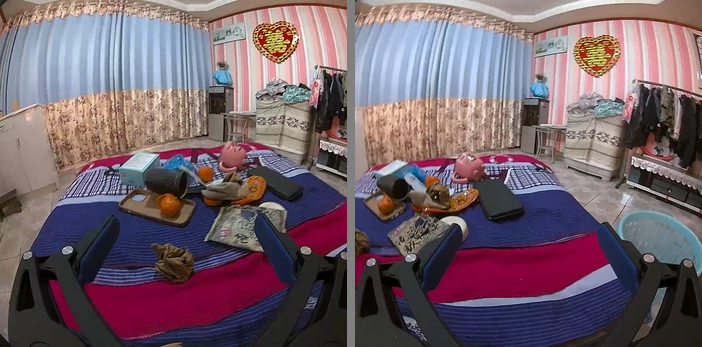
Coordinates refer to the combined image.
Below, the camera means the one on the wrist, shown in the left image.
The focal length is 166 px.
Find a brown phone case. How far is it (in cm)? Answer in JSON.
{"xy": [157, 208], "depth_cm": 31.8}
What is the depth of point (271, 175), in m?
0.399
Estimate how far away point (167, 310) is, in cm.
13.4
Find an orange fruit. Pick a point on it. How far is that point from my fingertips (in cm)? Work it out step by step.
Where the fingertips would meet: pixel (185, 212), depth ≈ 13.1 cm
Orange fruit: pixel (170, 205), depth ≈ 29.3 cm
Ahead = object depth - fingertip depth = 29.3 - 13.1 = 16.2 cm
Right of the fingertips ≈ -2.8 cm
Down from the fingertips ≈ 3.0 cm
Straight-line distance = √(ahead² + right² + down²) = √(16.2² + (-2.8)² + 3.0²) = 16.7 cm
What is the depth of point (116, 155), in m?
2.308
